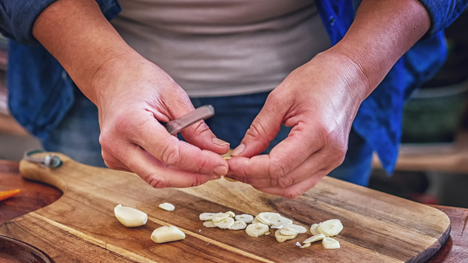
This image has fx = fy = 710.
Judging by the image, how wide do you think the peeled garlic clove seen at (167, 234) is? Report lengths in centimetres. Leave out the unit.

1.3

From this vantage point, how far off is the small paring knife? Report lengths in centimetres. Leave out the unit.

54.6

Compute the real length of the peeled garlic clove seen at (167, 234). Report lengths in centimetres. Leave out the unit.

2.8

